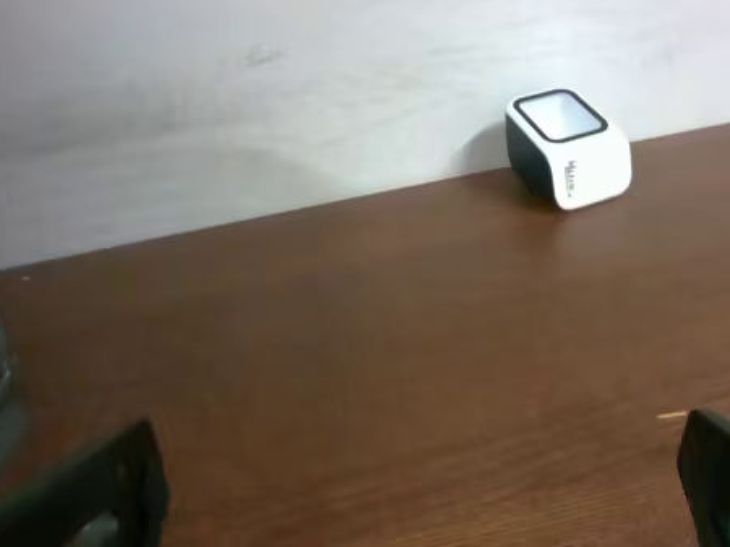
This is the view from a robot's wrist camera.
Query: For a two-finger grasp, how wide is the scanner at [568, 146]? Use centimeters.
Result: 12.2 cm
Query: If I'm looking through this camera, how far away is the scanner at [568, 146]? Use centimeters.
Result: 50.4 cm
